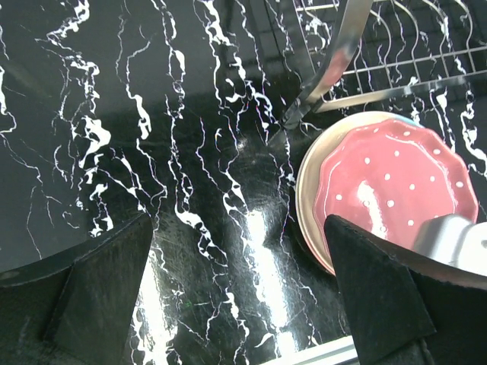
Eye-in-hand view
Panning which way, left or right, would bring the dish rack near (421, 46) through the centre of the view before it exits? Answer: right
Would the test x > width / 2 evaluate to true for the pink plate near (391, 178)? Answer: yes
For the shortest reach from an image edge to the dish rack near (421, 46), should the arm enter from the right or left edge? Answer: right
